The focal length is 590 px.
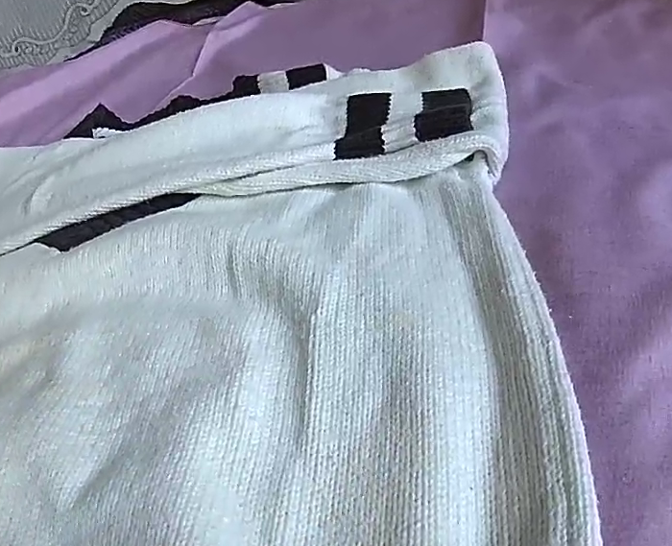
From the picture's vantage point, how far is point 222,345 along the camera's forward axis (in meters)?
0.175

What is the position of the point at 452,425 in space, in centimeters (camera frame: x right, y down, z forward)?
(2.9, 3.6, 13.8)

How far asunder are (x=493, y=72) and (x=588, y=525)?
28.4cm

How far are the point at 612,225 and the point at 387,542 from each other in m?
0.149

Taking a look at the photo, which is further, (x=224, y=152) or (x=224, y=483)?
(x=224, y=152)

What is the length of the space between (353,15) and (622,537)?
45.2cm

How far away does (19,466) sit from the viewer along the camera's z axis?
13.6 cm

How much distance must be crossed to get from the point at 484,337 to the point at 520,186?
9.8 cm

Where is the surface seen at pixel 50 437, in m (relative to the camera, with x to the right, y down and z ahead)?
(-0.080, 0.044, 0.147)

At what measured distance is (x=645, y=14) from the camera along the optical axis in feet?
1.237

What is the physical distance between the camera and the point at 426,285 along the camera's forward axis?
18.4 centimetres

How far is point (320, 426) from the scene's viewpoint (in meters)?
0.146

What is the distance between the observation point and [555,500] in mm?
112

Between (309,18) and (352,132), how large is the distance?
251 millimetres

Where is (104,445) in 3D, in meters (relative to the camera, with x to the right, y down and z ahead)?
(-0.063, 0.045, 0.146)

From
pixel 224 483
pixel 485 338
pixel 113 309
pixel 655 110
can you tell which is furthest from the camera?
pixel 655 110

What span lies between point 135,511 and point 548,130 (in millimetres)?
254

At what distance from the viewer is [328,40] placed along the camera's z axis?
44.3cm

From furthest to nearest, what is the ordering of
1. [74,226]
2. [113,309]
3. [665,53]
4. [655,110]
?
[665,53]
[655,110]
[74,226]
[113,309]

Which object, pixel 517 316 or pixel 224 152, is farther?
pixel 224 152

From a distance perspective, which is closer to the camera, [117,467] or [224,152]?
[117,467]

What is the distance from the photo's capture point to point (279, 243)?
0.211m

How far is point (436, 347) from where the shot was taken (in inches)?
6.33
